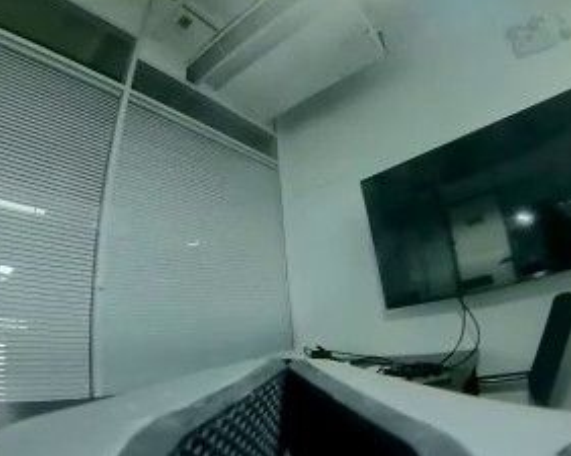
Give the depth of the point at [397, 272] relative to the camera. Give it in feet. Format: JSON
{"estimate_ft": 5.0}
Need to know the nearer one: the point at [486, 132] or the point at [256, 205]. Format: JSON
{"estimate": "point at [486, 132]"}
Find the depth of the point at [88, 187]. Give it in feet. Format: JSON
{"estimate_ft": 4.0}
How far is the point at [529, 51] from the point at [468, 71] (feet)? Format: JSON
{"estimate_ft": 1.4}
